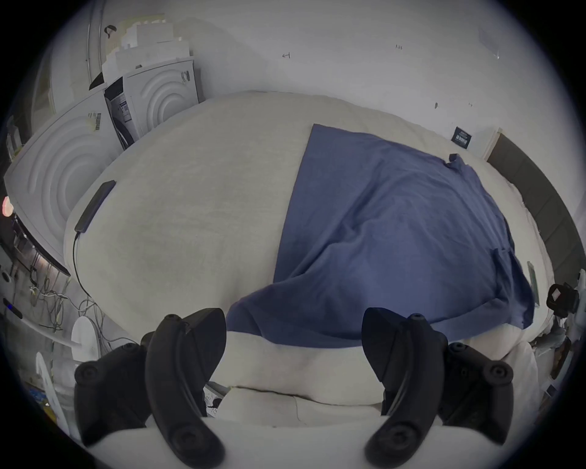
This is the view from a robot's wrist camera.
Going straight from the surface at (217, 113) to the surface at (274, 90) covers 60.3 centimetres.
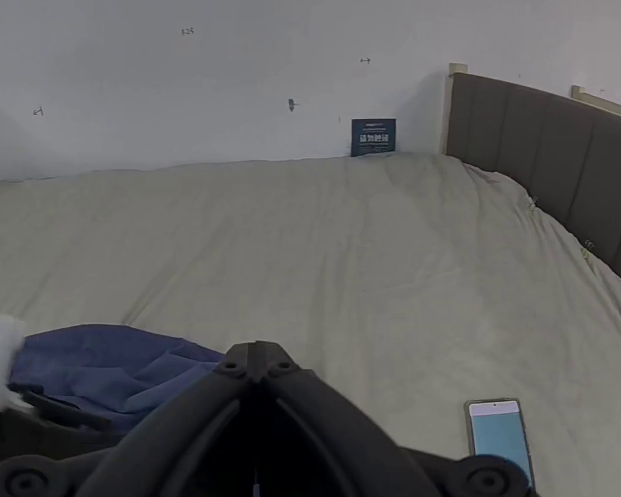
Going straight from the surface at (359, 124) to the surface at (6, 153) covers 145.5 centimetres.
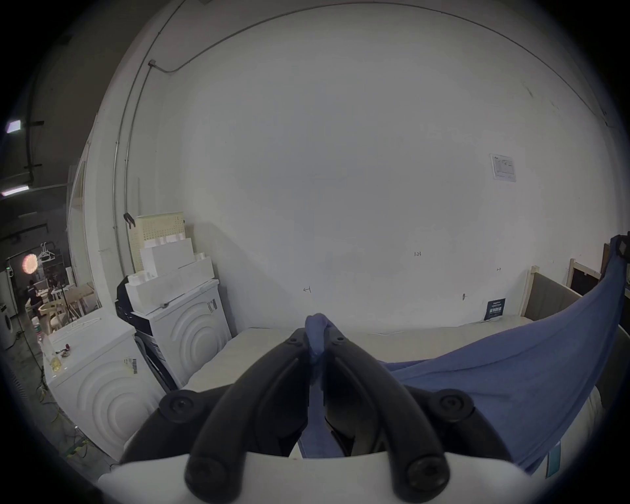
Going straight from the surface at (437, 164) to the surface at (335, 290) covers 92.1 centimetres.
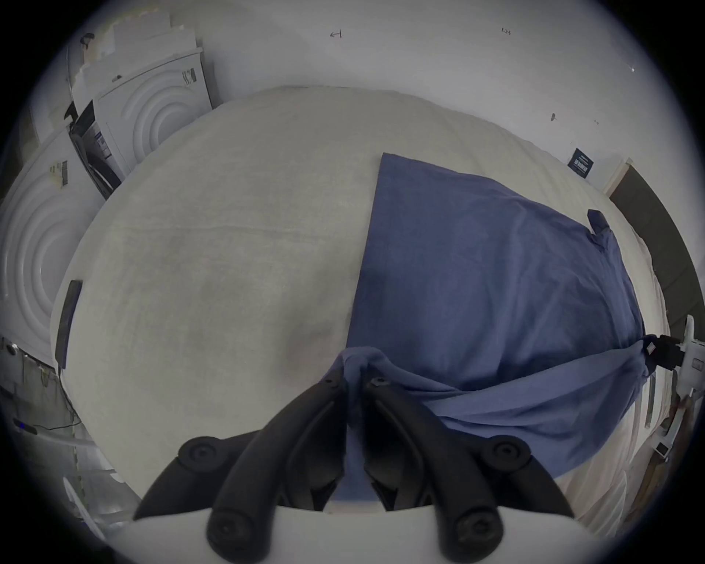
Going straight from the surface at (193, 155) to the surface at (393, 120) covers 40.9 centimetres.
